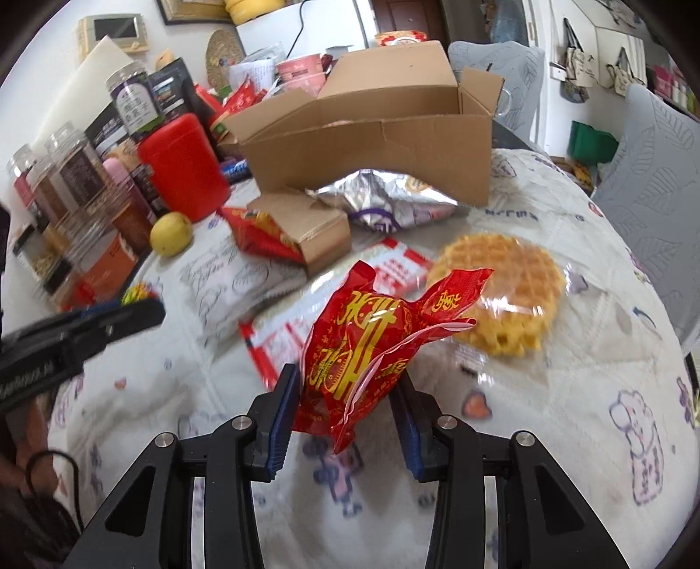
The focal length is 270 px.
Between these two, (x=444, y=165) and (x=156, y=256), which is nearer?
(x=444, y=165)

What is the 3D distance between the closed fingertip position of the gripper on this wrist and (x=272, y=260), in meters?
0.094

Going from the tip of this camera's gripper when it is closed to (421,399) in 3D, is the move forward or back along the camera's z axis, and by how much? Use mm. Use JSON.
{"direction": "back", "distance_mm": 39}

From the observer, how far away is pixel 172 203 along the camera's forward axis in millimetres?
309

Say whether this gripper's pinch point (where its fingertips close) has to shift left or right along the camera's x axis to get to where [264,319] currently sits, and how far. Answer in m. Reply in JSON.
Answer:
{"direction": "left", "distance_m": 0.054}

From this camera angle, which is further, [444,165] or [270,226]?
[444,165]

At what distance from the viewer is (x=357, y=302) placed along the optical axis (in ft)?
0.388

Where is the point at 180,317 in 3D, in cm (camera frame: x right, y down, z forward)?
(-15.0, 1.7, 21.3)

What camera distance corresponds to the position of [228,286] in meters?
0.175

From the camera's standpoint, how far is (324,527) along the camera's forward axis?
0.315ft

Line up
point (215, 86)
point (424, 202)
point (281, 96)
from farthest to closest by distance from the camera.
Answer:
point (215, 86), point (281, 96), point (424, 202)

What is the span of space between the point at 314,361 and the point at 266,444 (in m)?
0.049

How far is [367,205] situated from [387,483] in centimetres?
18.4

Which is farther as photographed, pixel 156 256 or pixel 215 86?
pixel 215 86

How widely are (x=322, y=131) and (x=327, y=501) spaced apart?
252 mm

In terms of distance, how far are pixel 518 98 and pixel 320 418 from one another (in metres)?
0.661

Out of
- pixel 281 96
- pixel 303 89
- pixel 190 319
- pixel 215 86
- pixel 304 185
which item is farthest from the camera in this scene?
pixel 215 86

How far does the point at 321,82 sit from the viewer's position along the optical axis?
14.43 inches

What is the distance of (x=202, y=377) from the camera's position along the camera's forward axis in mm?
168

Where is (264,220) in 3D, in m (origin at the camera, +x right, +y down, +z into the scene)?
(-0.051, -0.050, 0.161)

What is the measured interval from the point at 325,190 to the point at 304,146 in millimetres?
54

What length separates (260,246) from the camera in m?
0.162

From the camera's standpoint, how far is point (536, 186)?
8.57 inches

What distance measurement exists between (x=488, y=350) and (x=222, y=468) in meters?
0.124

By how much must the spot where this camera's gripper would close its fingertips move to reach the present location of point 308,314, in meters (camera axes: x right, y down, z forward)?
(-0.024, -0.026, 0.040)

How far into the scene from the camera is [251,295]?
0.570 feet

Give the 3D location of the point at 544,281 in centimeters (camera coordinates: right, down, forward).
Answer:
(11.4, -1.0, 12.2)
